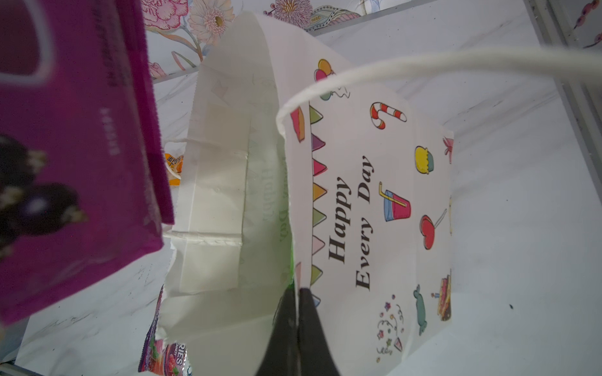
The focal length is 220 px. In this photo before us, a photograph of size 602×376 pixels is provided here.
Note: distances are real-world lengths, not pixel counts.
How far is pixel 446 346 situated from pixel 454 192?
0.19 meters

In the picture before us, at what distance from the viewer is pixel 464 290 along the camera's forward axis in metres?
0.29

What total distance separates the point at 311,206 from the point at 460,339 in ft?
1.01

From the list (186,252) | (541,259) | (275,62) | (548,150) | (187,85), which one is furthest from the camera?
(187,85)

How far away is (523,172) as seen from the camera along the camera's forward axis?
0.995 ft

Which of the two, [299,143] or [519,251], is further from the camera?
[519,251]

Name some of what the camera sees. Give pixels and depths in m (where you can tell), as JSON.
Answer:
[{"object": "purple grape packet", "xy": [77, 145]}, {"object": "paper bag", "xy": [362, 195], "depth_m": 0.148}]

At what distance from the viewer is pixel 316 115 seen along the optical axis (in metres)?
0.12

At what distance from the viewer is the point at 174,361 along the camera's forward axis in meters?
0.35

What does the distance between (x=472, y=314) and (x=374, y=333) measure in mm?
224

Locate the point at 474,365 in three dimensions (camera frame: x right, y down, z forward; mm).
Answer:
(207, 198, 274)

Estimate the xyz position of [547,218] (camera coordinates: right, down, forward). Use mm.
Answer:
(312, 36, 284)

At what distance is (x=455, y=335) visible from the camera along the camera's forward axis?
0.936 feet

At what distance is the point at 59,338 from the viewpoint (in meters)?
0.49

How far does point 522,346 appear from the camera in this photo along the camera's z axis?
26.6 centimetres

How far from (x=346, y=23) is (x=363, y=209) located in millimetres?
497

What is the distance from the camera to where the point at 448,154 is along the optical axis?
0.828 feet

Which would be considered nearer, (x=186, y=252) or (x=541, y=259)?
(x=186, y=252)
